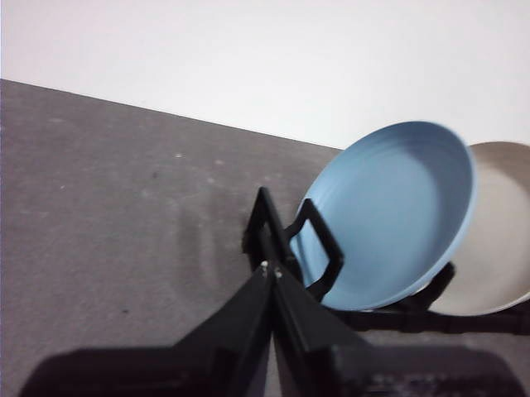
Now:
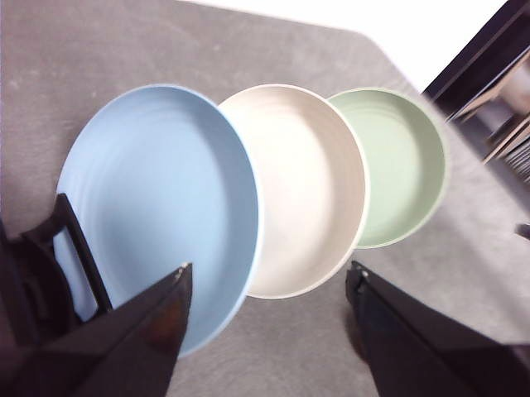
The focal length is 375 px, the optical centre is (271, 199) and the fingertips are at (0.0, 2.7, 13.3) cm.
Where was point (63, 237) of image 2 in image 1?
[305, 228]
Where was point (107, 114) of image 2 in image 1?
[341, 158]
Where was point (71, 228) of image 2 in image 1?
[314, 218]
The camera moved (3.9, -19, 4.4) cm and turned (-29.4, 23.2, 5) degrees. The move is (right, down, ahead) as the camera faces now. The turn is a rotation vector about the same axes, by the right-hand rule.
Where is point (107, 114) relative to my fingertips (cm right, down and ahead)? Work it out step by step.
Match in image 1: (341, 158)
Lens distortion: small
With the camera's turn undone = (341, 158) rotated by (29.4, -23.2, -5) degrees = (167, -75)
Shift in y = -75 - 114 = -189 px
Pixels from centre = -75 - 199 = -274 px
Depth = (focal length * move down - pixels from centre * move ahead) / shift = (375 * (-19) - (-274) * 4.4) / (-189) = (-7125 - (-1205.6)) / (-189) = -5919.4 / (-189) = 31.3 cm
Right of the camera = (x - centre x) * depth / focal length = (107 - 271) * 31.3 / 375 = -13.7 cm
Down from the camera = (y - centre y) * depth / focal length = (114 - 199) * 31.3 / 375 = -7.1 cm
From the fingertips = (right, down, depth) - fingertips = (-13.7, -7.1, 31.3) - (0.0, 2.7, 13.3) = (-13.7, -9.8, 18.0) cm
Between the fingers? no
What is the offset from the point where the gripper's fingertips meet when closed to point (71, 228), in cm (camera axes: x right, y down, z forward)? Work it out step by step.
Match in image 1: (314, 218)
Lens distortion: small
With the camera's turn undone = (314, 218) rotated by (29.4, -23.2, -5) degrees = (143, 9)
Shift in y = 9 - 228 = -219 px
Pixels from centre = 9 - 199 = -190 px
Depth = (focal length * move down - pixels from centre * move ahead) / shift = (375 * (-19) - (-190) * 4.4) / (-219) = (-7125 - (-836)) / (-219) = -6289 / (-219) = 28.7 cm
Right of the camera ~ -15.1 cm
Down from the camera ~ 2.3 cm
From the fingertips = (right, down, depth) - fingertips = (-15.1, 2.3, 28.7) - (0.0, 2.7, 13.3) = (-15.1, -0.4, 15.4) cm
Between the fingers? no
